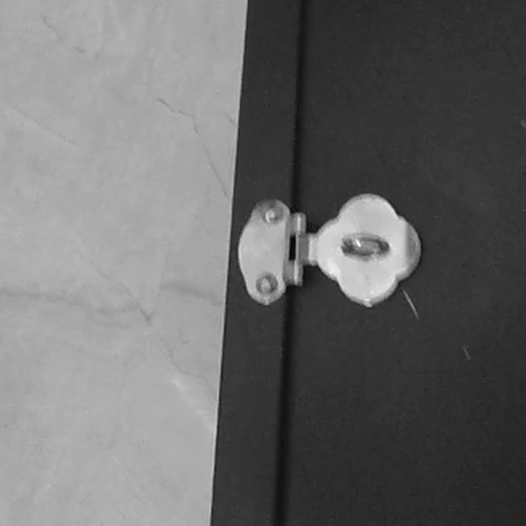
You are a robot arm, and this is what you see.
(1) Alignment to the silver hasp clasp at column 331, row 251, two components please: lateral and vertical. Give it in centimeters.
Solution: I'd say 0.8 cm to the right and 0.5 cm up.
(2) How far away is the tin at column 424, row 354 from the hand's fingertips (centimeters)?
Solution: 4.4 cm from the fingertips.
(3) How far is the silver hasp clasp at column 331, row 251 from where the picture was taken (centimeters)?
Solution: 13.6 cm, roughly.
